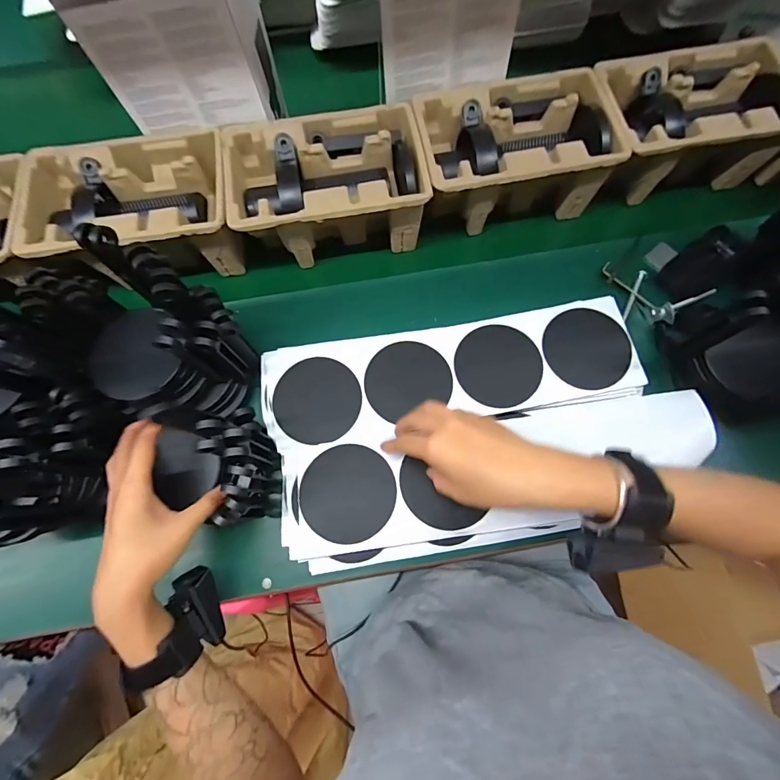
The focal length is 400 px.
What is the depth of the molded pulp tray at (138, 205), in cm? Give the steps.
Endpoints: (12, 222), (243, 238)
Actual size ≈ 28.2 cm
Apparent size = √((243 - 12)² + (238 - 222)²) = 232 px
Depth = focal length × actual size / apparent size = 400 × 28.2 / 232 = 48.6 cm
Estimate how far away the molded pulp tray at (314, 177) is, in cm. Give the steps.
Endpoints: (224, 185), (431, 185)
Actual size ≈ 25.8 cm
Apparent size = 431 - 224 = 207 px
Depth = focal length × actual size / apparent size = 400 × 25.8 / 207 = 49.9 cm
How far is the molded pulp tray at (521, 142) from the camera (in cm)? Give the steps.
Endpoints: (428, 171), (629, 138)
Actual size ≈ 25.5 cm
Apparent size = √((629 - 428)² + (171 - 138)²) = 204 px
Depth = focal length × actual size / apparent size = 400 × 25.5 / 204 = 50.0 cm
